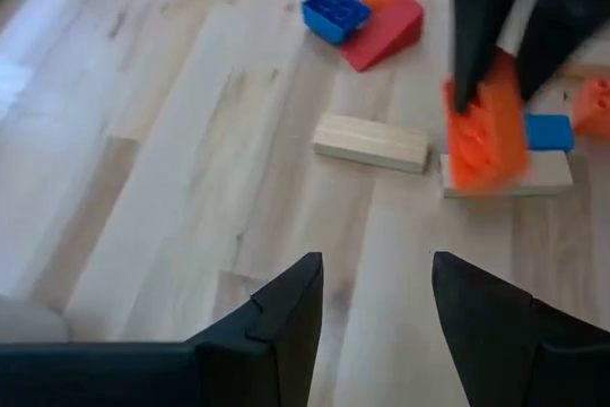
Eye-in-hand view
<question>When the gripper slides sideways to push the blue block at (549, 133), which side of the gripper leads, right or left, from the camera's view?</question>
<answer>Right.</answer>
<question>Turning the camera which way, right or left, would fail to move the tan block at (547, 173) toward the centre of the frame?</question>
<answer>Left.</answer>
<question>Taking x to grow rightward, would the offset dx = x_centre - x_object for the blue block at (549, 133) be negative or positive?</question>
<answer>Negative.</answer>
